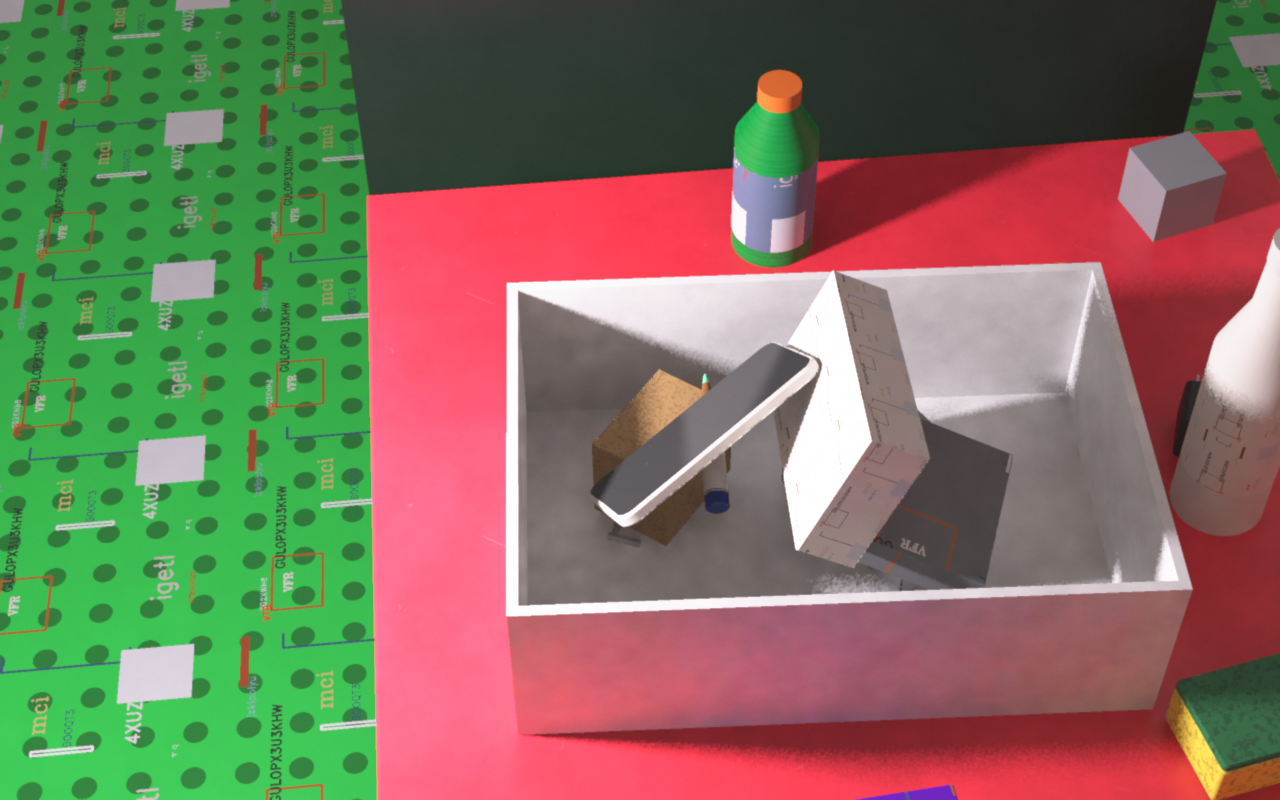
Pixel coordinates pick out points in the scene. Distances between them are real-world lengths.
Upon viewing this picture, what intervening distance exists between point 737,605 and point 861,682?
0.109 metres

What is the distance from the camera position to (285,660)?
2.019 m

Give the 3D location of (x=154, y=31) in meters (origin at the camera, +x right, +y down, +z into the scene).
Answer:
(-0.657, -0.498, 2.705)

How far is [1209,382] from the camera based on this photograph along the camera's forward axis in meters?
1.213

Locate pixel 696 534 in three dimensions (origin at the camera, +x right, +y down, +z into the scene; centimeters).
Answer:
(3.6, 8.6, 128.5)

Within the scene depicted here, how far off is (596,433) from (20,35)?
166.2 centimetres

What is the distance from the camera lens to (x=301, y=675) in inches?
78.99

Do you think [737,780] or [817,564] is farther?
[817,564]

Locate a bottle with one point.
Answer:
(775, 175)

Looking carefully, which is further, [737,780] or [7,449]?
[7,449]

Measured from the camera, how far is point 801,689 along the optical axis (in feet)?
3.824

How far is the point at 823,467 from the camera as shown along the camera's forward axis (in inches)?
44.27

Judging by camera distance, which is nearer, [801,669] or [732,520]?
[801,669]

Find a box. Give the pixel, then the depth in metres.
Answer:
(945,515), 1.163 metres

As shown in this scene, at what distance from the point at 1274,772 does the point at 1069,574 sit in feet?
0.589

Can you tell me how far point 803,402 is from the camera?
1182 millimetres

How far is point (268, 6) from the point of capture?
107.90 inches

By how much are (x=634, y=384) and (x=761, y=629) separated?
0.270 meters

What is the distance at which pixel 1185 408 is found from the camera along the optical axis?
1309mm
